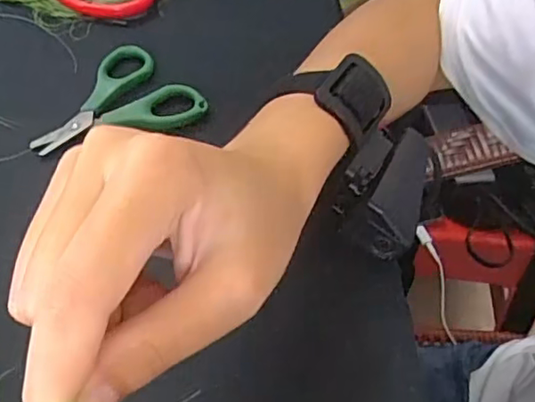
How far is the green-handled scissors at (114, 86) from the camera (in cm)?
36.3
